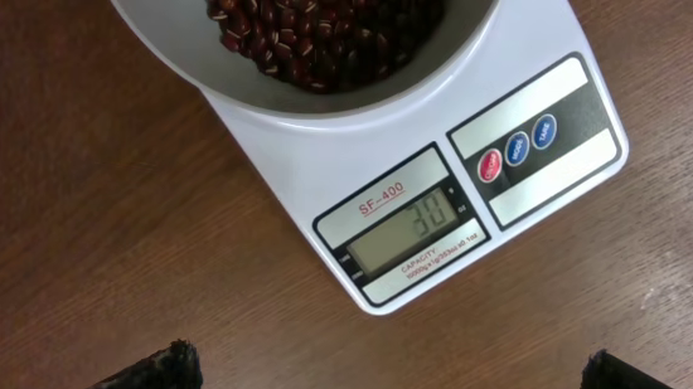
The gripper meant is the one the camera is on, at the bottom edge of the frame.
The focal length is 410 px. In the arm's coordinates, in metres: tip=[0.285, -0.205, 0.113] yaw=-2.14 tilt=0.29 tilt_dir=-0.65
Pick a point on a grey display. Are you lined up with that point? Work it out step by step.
Grey display: pixel (413, 239)
Spot straight below the gripper: (391, 260)
Offset right in the picture: about 0.011 m
Offset up in the picture: about 0.011 m
Picture right, in the arm's axes = (cos(yaw), sin(yaw)) = (cos(-2.14), sin(-2.14)) = (-0.539, -0.842)
Picture up, in the arm's axes = (-sin(yaw), cos(yaw)) = (0.842, -0.539)
Move = offset right * picture right + offset up * picture up = 0.011 * (-0.539, -0.842) + 0.011 * (0.842, -0.539) = (0.003, -0.015) m
Goal = tip + move = (0.285, -0.205) + (0.003, -0.015) = (0.288, -0.220) m
Distance to move = sqrt(0.003^2 + (-0.015)^2) = 0.015 m
Lined up (within 0.02 m)? 0.015 < 0.02, so yes
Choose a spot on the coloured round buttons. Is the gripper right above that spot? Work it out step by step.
Coloured round buttons: pixel (515, 149)
Spot straight below the gripper: (391, 260)
Offset right in the picture: about 0.057 m
Offset up in the picture: about 0.053 m
Picture right, in the arm's axes = (cos(yaw), sin(yaw)) = (cos(-2.14), sin(-2.14)) = (-0.539, -0.842)
Picture up, in the arm's axes = (-sin(yaw), cos(yaw)) = (0.842, -0.539)
Move = offset right * picture right + offset up * picture up = 0.057 * (-0.539, -0.842) + 0.053 * (0.842, -0.539) = (0.014, -0.077) m
Goal = tip + move = (0.285, -0.205) + (0.014, -0.077) = (0.299, -0.282) m
Distance to move = sqrt(0.014^2 + (-0.077)^2) = 0.078 m
Lined up (within 0.02 m)? 0.078 >= 0.02, so no
